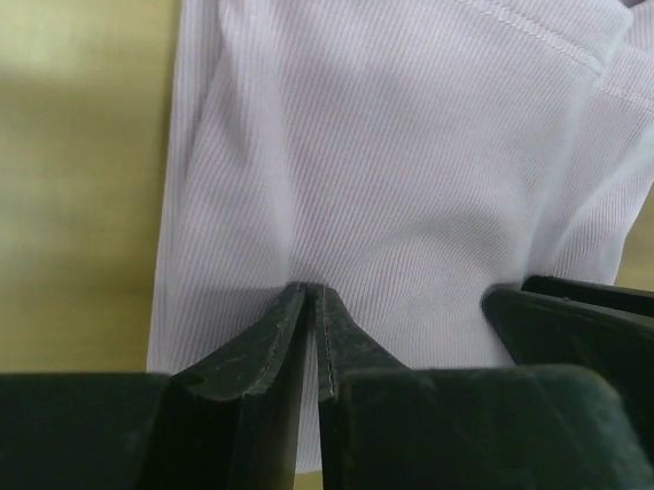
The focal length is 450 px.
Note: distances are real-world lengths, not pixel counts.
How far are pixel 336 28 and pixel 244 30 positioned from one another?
2.6 cm

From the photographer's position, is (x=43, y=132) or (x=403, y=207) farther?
(x=403, y=207)

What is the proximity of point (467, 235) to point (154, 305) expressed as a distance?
4.32 inches

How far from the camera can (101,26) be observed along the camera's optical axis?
10.9cm

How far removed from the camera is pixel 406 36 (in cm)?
13.5

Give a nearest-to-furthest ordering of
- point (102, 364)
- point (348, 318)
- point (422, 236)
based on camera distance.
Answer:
point (348, 318)
point (102, 364)
point (422, 236)

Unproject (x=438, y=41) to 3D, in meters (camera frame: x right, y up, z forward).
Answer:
(0.035, 0.063, 0.139)

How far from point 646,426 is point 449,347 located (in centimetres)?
6.6

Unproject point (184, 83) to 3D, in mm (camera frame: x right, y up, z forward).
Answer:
(-38, 43, 119)

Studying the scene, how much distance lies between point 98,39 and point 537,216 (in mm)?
161

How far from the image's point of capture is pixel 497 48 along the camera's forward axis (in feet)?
0.48

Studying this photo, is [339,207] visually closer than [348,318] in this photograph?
No

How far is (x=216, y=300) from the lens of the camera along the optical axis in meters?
0.13

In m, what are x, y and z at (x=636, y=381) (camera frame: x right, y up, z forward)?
(0.094, -0.042, 0.135)

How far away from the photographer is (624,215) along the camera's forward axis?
198 mm

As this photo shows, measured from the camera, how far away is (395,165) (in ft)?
0.47

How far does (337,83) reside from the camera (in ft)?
0.43

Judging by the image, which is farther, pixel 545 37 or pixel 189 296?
pixel 545 37

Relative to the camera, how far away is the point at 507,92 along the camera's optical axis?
0.503ft

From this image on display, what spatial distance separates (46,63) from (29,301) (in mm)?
62

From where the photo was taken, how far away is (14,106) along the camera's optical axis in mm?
107

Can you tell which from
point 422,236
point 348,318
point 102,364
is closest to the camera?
point 348,318

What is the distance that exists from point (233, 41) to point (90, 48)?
3.5 centimetres
